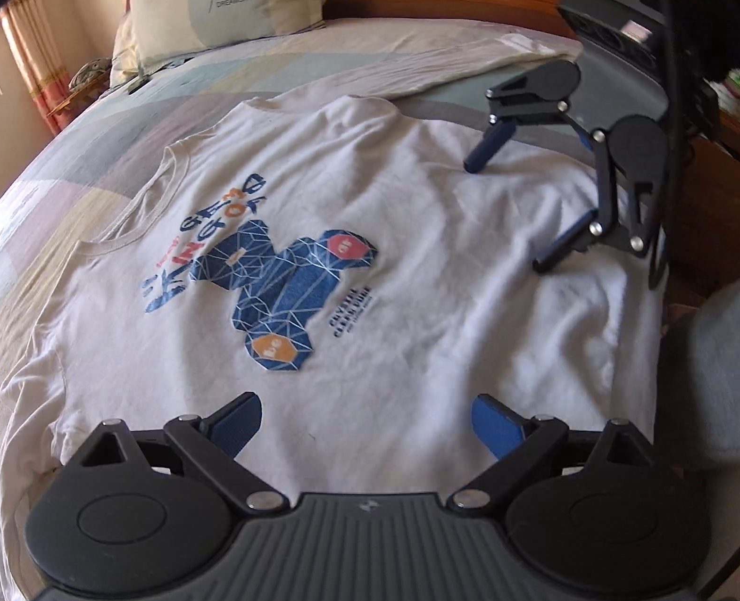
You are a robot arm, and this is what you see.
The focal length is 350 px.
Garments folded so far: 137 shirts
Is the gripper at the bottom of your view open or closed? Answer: It is open, with its two fingers spread wide apart.
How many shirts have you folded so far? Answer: 137 shirts
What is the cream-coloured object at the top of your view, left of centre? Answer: A pillow
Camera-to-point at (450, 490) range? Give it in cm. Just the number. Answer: 14.4
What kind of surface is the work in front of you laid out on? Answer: It is laid out on a bed with a pastel patterned cover.
